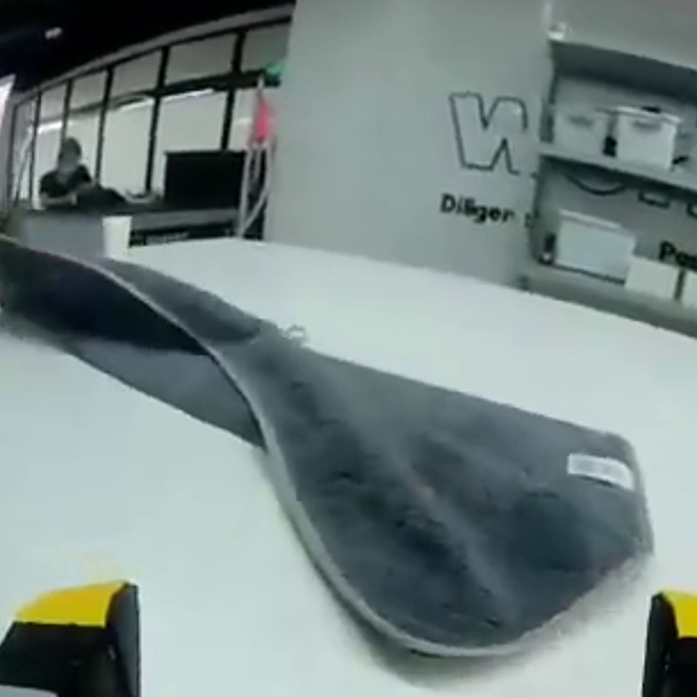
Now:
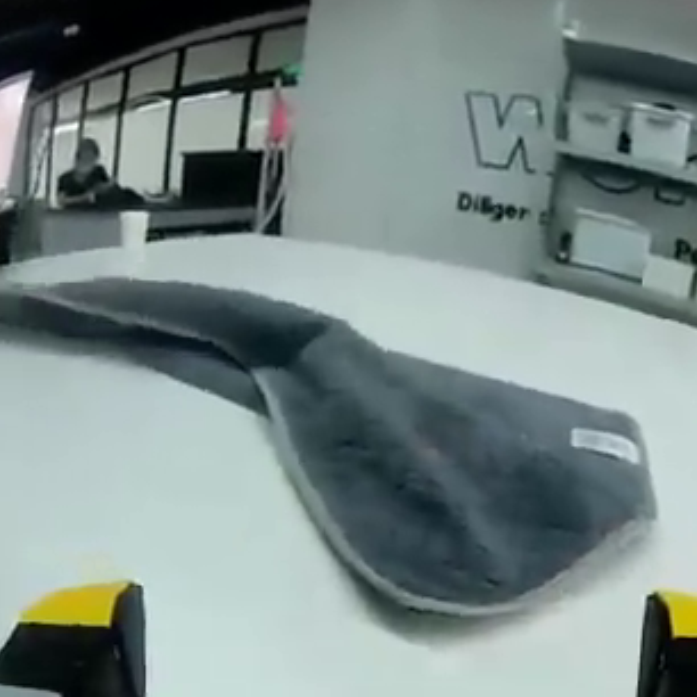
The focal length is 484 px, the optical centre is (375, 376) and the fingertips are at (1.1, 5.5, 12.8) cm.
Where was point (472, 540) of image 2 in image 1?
[473, 582]
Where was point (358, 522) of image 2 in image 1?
[357, 563]
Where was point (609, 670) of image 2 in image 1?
out of view
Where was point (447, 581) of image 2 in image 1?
[447, 624]
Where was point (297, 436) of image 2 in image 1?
[293, 468]
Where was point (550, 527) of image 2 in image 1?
[549, 567]
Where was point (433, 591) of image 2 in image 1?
[433, 633]
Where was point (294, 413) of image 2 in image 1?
[290, 442]
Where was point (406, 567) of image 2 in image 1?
[406, 610]
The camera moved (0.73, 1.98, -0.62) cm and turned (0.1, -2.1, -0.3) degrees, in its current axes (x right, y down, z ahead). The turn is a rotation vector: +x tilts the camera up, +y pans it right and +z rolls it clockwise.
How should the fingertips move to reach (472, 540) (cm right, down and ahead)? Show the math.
In image 1: (473, 582)
Lens distortion: too large to triangulate
Depth: about 21.1 cm
Right of the camera: about 4.5 cm
Down from the camera: about 7.6 cm
Offset = (right, down, depth) - fingertips = (4.5, 7.6, 21.1) - (1.1, 5.5, 12.8) = (3.4, 2.1, 8.3) cm
Between the fingers? no
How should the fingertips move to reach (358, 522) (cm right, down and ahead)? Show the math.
In image 1: (357, 563)
Lens distortion: too large to triangulate
Depth: about 21.8 cm
Right of the camera: about -0.8 cm
Down from the camera: about 6.8 cm
Offset = (right, down, depth) - fingertips = (-0.8, 6.8, 21.8) - (1.1, 5.5, 12.8) = (-1.9, 1.3, 9.0) cm
Between the fingers? no
